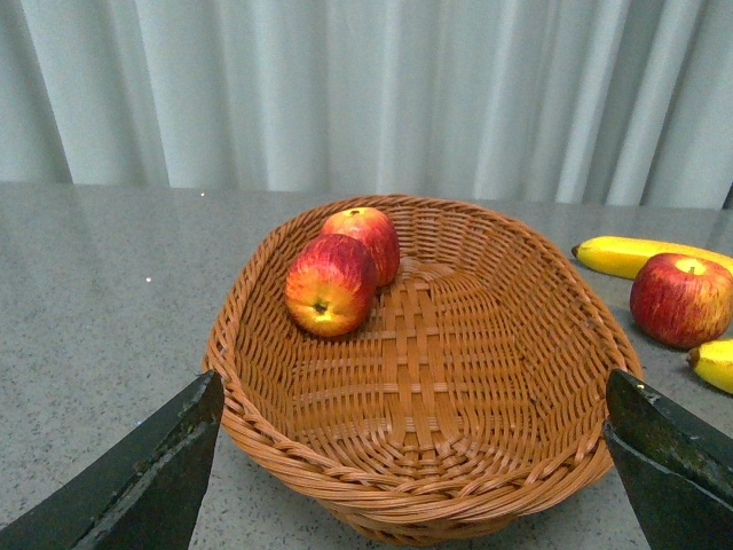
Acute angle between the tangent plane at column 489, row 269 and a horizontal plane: 67 degrees
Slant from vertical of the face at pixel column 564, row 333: 33 degrees
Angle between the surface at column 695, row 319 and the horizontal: 84 degrees
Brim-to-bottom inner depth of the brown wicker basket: 0.06 meters
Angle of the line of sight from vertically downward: 61 degrees
